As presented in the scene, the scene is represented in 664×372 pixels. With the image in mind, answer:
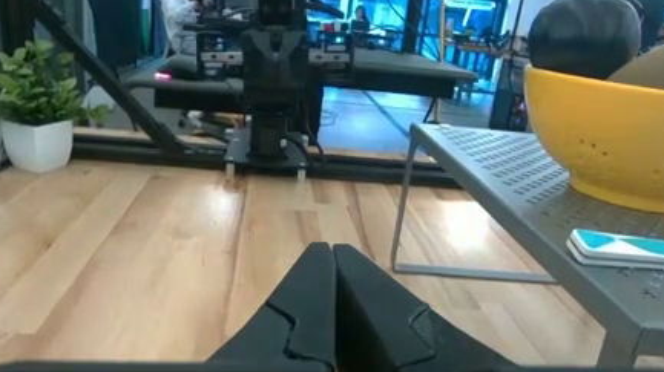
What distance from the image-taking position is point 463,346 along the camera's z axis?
66 millimetres

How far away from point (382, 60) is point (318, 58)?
657mm

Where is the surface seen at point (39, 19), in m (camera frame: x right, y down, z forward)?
(-0.402, -0.230, 0.646)

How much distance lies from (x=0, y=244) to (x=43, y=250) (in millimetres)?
44

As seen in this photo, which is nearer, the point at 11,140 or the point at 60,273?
the point at 60,273

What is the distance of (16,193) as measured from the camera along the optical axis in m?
0.581

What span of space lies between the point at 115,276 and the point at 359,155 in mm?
539

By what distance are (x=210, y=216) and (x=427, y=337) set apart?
1.797ft

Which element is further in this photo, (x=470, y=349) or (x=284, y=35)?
(x=284, y=35)

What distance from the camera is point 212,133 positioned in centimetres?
90.4

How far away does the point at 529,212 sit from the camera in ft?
0.939

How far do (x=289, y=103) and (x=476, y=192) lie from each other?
0.448m

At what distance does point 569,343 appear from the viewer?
44.3 centimetres

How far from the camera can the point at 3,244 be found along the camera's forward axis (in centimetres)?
46.5

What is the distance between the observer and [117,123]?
79.7 cm

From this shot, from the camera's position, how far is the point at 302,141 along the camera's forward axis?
805mm

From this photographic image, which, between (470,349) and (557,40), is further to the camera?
(557,40)

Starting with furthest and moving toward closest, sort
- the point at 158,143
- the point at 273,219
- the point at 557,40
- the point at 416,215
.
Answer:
the point at 158,143 → the point at 416,215 → the point at 273,219 → the point at 557,40

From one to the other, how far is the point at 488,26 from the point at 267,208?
5.175 meters

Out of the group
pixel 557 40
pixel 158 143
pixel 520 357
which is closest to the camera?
pixel 557 40

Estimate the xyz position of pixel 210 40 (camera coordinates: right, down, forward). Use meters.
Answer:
(-0.143, -0.172, 0.574)

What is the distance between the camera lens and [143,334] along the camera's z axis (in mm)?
372

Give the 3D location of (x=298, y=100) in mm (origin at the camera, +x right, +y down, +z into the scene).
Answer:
(-51, -126, 731)
